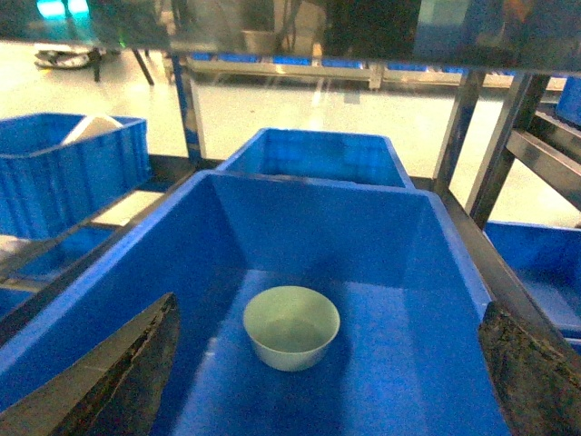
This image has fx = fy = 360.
What does the arm have to do, in the gripper's frame, to bring its fingertips to the green bowl at pixel (291, 327)? I need it in metres. Round it. 0.02 metres to the left; 0.30 metres down; 0.28 metres forward
